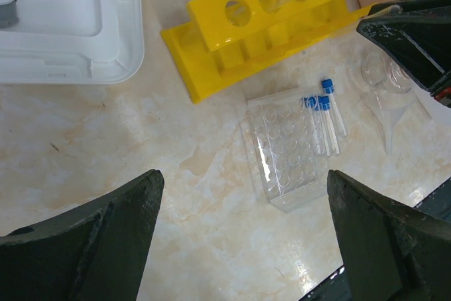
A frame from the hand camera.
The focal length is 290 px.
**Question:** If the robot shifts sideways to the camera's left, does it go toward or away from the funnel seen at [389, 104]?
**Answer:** Away from

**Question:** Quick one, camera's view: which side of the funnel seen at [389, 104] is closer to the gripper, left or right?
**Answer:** Left

